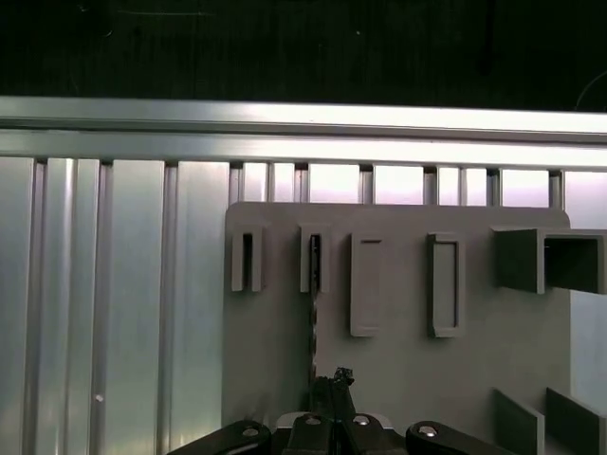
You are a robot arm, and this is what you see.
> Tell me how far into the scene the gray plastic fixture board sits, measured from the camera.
21.0 cm
